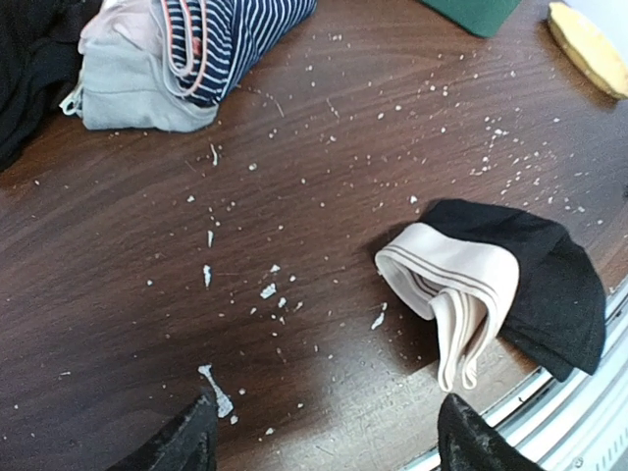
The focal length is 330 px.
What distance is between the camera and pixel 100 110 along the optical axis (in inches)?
6.56

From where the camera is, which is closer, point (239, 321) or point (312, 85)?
point (239, 321)

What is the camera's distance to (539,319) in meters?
0.190

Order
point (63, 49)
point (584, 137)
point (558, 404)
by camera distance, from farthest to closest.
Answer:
point (584, 137), point (558, 404), point (63, 49)

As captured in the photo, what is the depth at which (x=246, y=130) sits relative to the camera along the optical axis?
21.4 centimetres

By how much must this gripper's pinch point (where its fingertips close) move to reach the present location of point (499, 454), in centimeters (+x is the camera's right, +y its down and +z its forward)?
(3.9, -0.5, -3.6)

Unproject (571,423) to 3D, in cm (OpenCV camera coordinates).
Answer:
(20.7, 14.8, 19.3)

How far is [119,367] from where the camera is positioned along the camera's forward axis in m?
0.161

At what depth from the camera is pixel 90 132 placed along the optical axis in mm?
195

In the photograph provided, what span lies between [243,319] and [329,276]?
56 mm

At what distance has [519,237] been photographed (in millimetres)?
173

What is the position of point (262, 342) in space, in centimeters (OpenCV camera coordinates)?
(-3.5, 5.6, 18.0)

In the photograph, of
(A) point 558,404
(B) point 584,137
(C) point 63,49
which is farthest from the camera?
(B) point 584,137

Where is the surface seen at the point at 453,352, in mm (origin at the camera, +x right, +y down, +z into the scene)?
(65, 54, 151)

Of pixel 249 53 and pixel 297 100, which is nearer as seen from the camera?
pixel 249 53

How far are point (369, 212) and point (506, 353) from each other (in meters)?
0.140

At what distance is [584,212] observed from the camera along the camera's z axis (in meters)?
0.249

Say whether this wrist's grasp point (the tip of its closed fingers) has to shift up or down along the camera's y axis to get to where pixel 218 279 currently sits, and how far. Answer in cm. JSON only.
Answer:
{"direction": "up", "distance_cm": 3.2}

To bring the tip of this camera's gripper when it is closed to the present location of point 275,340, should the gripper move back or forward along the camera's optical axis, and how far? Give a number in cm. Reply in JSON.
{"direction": "forward", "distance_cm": 8.8}

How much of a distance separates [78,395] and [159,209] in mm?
131

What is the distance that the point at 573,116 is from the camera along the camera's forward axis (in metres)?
0.287

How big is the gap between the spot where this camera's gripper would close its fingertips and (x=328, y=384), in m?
0.090

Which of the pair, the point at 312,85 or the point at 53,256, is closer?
the point at 53,256

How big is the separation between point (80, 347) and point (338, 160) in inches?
8.19

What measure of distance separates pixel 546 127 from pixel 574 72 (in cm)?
17.4

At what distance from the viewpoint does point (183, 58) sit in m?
0.154

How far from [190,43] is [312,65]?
118mm
